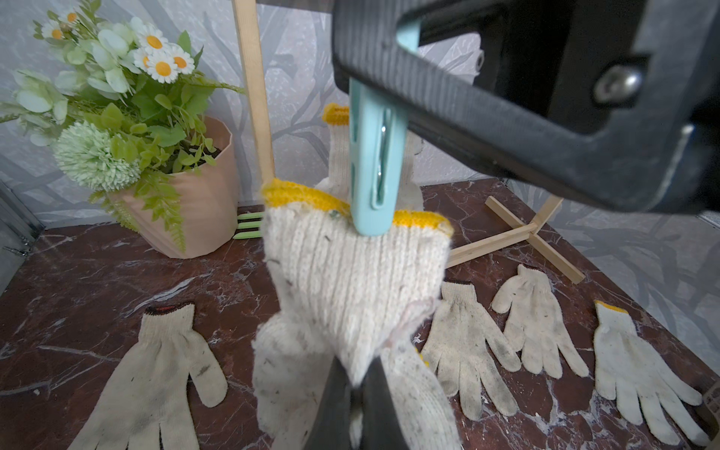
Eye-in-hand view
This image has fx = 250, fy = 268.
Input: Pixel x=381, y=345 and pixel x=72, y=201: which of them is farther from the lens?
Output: pixel x=72, y=201
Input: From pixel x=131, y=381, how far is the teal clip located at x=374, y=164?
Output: 43.0 cm
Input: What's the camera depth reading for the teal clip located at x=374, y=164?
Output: 7.6 cm
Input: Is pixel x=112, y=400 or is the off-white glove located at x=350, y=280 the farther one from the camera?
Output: pixel x=112, y=400
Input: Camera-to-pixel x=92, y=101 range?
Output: 25.5 cm
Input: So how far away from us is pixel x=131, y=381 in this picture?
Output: 31.8 cm
